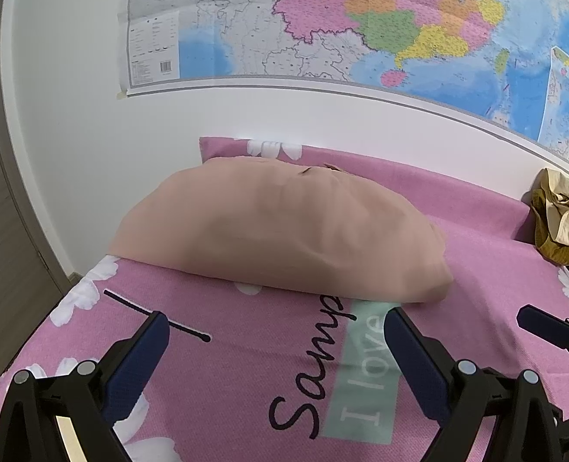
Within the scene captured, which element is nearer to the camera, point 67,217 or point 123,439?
point 123,439

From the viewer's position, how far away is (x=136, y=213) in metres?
0.285

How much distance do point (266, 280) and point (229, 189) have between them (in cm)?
12.3

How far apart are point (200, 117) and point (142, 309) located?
35.9 cm

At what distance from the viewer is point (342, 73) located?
1.089ft

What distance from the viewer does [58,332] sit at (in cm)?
16.0

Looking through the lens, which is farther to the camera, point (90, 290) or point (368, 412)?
point (90, 290)

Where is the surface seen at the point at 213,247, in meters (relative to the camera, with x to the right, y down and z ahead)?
(-0.063, 0.015, 0.232)

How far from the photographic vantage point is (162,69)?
0.390 meters

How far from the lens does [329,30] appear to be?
0.975 feet

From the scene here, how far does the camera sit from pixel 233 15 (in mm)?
310

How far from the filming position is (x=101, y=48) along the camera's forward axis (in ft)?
1.241

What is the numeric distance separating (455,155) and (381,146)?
0.125 metres

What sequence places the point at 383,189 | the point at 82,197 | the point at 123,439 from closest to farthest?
the point at 123,439 → the point at 383,189 → the point at 82,197

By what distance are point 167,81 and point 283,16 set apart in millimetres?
242

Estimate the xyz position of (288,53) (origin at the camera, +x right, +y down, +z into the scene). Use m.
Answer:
(0.008, -0.263, 0.333)

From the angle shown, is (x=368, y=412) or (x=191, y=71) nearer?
(x=368, y=412)

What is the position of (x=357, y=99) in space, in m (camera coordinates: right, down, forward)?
(0.108, -0.193, 0.349)

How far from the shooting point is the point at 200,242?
0.237 meters

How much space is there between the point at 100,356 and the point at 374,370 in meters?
0.210

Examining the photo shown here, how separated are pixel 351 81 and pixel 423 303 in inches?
12.12

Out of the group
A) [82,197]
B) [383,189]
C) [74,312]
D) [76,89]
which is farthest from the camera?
[82,197]

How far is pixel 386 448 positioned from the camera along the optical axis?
0.387ft
